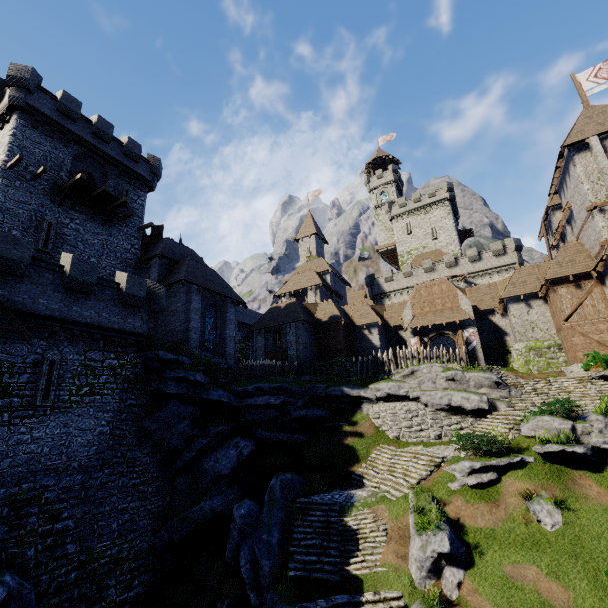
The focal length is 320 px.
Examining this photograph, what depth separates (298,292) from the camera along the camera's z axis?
4088 centimetres

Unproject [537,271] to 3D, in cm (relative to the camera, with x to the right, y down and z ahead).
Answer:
(2114, -294, 2895)

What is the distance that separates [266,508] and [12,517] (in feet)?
35.2

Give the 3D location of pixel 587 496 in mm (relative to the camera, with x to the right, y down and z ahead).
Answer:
(11386, 7729, 12812)

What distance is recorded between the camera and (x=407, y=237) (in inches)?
2224

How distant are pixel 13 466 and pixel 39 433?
57.5 inches

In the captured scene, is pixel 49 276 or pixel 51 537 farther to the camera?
pixel 49 276

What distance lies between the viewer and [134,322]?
19565mm

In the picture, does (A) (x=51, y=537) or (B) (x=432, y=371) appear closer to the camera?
(A) (x=51, y=537)

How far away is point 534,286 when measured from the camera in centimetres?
2792

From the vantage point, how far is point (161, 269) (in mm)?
26078

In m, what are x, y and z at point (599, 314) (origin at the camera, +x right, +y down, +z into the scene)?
(21.34, 0.76, 23.08)

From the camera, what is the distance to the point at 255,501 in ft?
56.9

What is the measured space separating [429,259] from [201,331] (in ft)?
119

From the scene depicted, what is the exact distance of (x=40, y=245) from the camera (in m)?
21.1

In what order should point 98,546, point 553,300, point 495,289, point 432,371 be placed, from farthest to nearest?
point 495,289 → point 553,300 → point 432,371 → point 98,546

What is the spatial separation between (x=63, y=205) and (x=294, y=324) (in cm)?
2091

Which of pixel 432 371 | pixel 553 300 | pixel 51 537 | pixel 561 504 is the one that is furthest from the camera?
pixel 553 300

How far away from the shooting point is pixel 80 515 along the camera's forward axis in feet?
49.3

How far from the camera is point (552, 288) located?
24.8m

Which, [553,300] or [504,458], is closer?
[504,458]

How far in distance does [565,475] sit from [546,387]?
31.5 feet

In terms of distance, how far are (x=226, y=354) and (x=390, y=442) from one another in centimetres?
1401
